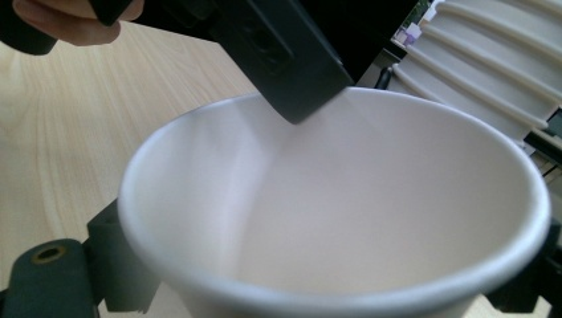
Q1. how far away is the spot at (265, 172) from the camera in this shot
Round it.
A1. That's 10 centimetres.

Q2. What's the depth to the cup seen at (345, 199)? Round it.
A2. The camera is 10 centimetres from the cup seen at (345, 199).

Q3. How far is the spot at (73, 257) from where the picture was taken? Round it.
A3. Looks like 6 centimetres.

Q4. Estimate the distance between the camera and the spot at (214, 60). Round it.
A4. About 42 centimetres from the camera.

